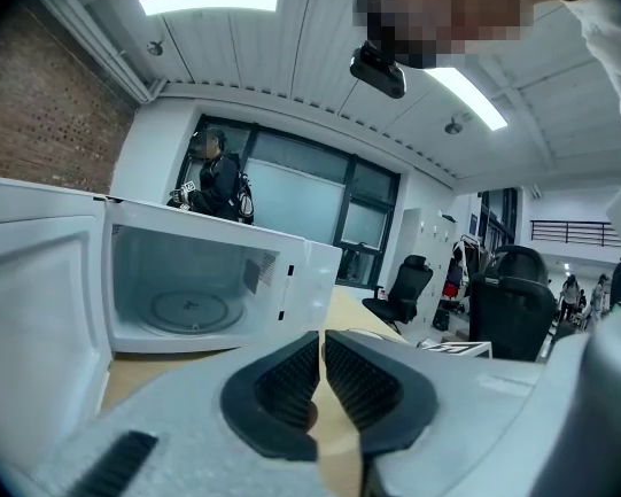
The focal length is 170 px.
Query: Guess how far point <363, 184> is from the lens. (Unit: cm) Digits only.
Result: 279.6
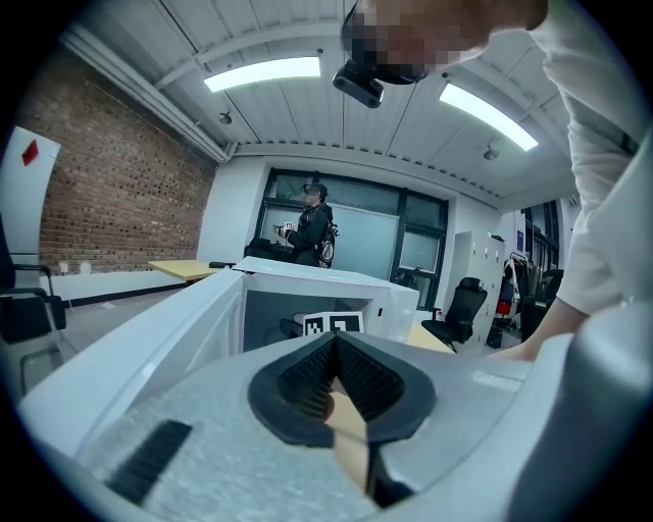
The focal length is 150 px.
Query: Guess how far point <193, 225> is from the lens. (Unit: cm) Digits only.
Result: 223.5
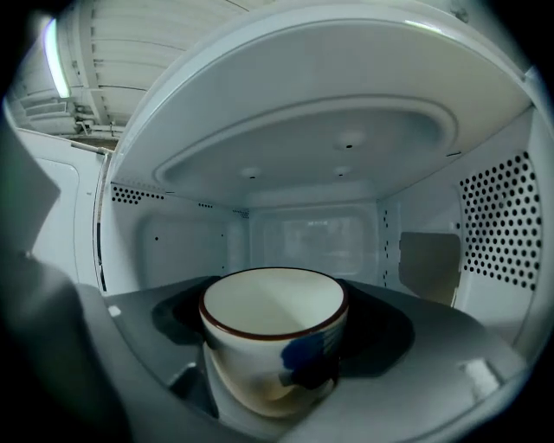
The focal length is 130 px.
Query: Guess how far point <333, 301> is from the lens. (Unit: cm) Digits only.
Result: 7.1
